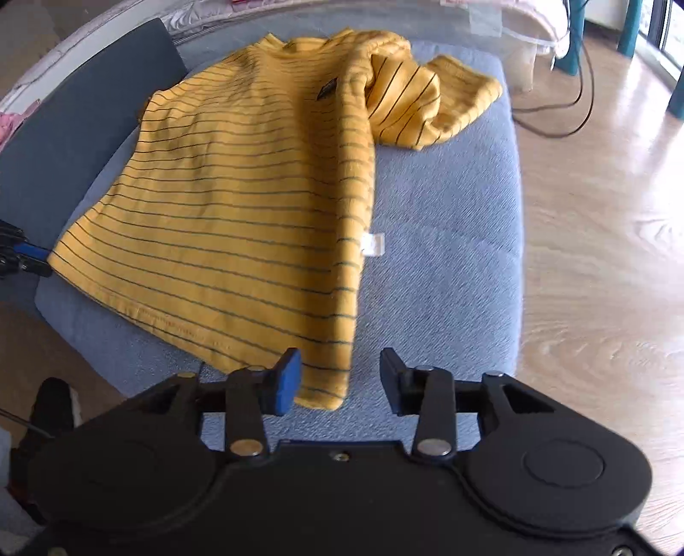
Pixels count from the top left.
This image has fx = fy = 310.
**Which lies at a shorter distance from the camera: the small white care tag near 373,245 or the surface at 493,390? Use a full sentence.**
Of the small white care tag near 373,245 and the surface at 493,390, the shallower in depth is the surface at 493,390.

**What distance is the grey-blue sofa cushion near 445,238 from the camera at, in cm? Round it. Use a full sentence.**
In camera coordinates, the grey-blue sofa cushion near 445,238 has a depth of 21 centimeters.

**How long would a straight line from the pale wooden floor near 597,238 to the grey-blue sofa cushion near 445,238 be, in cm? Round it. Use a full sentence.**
The distance separating the pale wooden floor near 597,238 and the grey-blue sofa cushion near 445,238 is roughly 25 centimeters.

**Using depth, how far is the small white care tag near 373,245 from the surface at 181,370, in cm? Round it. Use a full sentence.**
The direct distance between the small white care tag near 373,245 and the surface at 181,370 works out to 17 centimeters.

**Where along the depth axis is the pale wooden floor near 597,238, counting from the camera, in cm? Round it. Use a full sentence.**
The pale wooden floor near 597,238 is at a depth of 28 centimeters.

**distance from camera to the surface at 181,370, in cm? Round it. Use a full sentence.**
From the viewpoint of this photo, the surface at 181,370 is 21 centimeters away.

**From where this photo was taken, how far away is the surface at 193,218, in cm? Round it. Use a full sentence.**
The surface at 193,218 appears at a camera distance of 27 centimeters.

